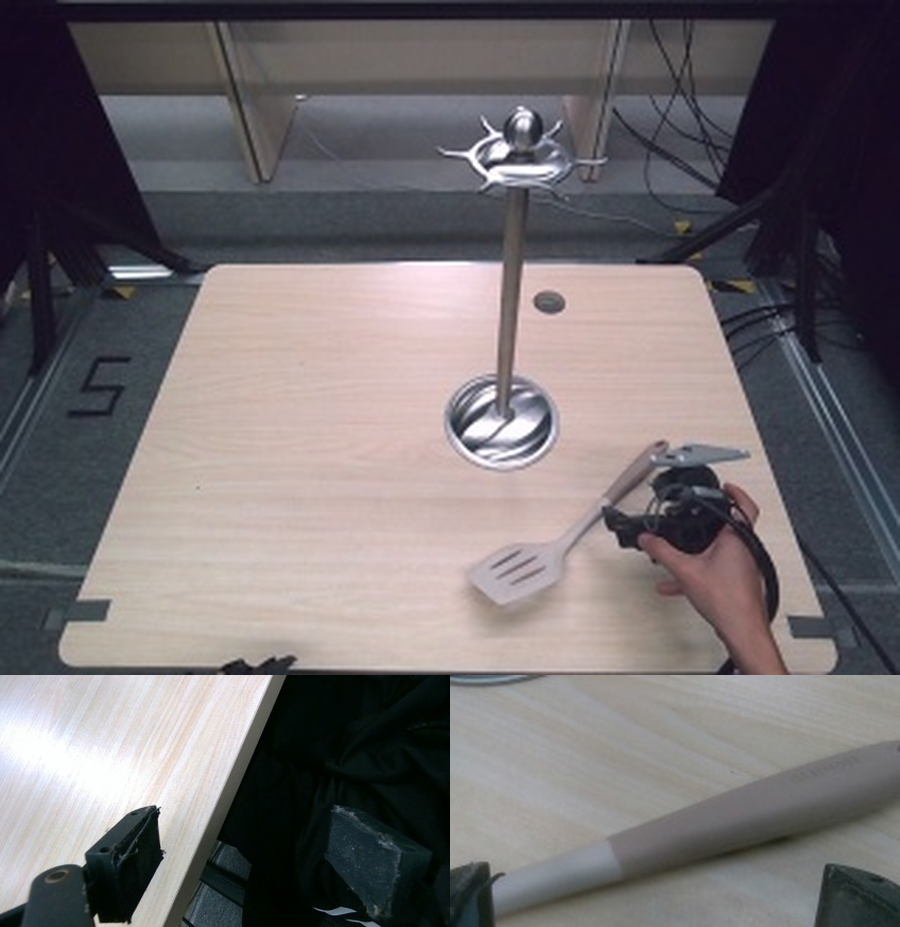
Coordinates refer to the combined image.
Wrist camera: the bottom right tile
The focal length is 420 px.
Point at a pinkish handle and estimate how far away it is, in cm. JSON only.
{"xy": [795, 798], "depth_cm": 13.9}
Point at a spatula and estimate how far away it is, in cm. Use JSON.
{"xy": [708, 822], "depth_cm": 14.2}
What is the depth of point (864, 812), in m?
0.148
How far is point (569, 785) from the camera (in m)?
0.164
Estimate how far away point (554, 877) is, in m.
0.147
